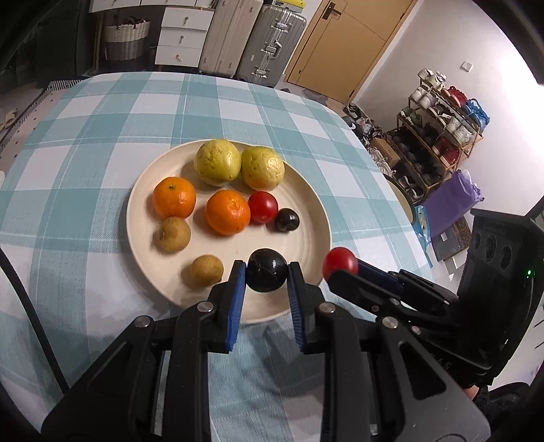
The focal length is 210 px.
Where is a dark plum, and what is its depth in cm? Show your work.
Pixel: (266, 273)
Edge pixels: (267, 248), (267, 292)
Span in pixels = 292 - 248 = 44 px
True span ≈ 2.6 cm
Depth = focal length × true span / span in pixels = 210 × 2.6 / 44 = 12.4 cm
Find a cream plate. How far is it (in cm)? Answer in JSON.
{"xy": [306, 190], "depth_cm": 24.3}
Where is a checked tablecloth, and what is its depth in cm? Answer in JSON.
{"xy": [101, 143], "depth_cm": 19.6}
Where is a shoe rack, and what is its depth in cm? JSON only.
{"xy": [438, 135], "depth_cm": 115.5}
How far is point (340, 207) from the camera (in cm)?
28.7
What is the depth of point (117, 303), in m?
0.12
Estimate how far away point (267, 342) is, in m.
0.15
